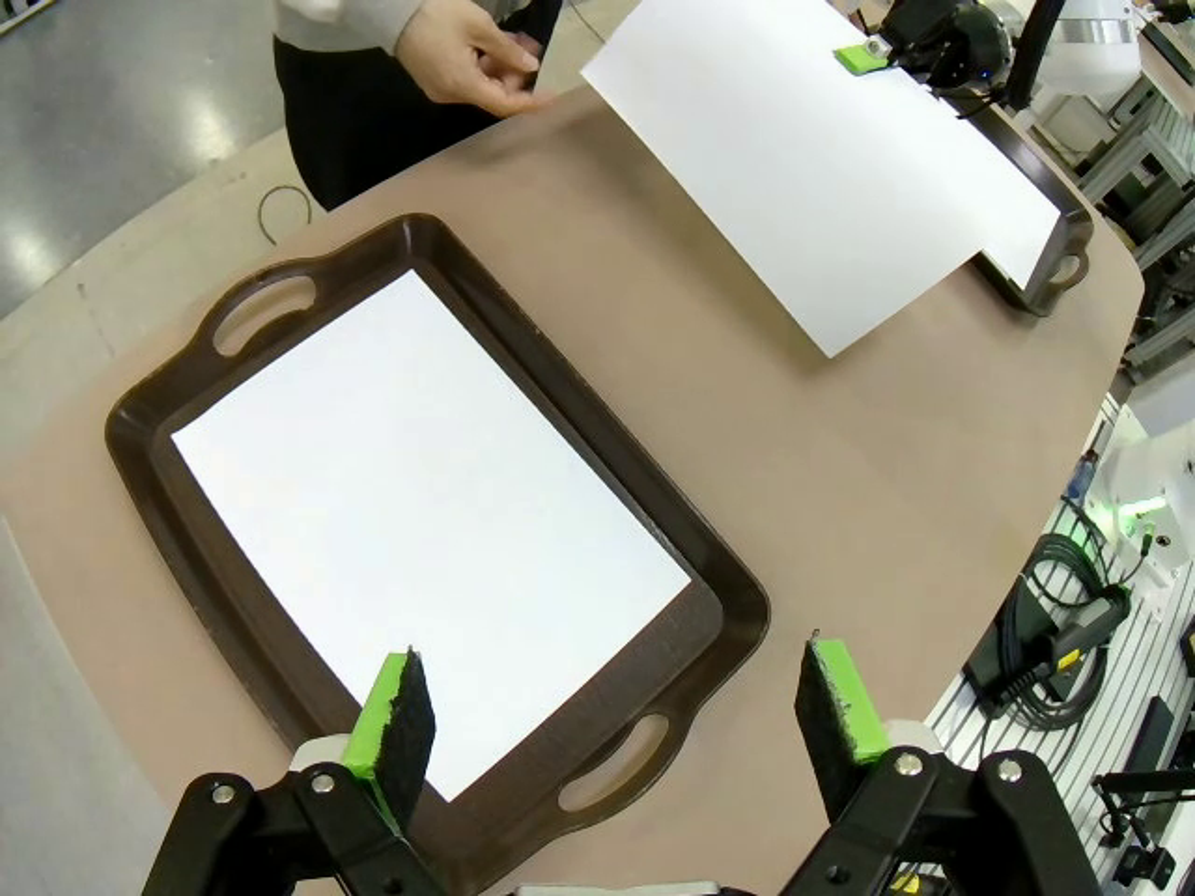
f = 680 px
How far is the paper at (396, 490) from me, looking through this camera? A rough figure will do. 42 cm.
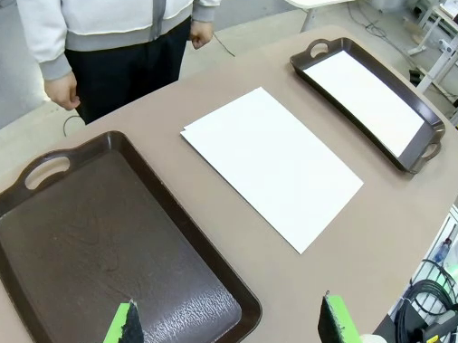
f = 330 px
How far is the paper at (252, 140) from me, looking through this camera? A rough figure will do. 60 cm.
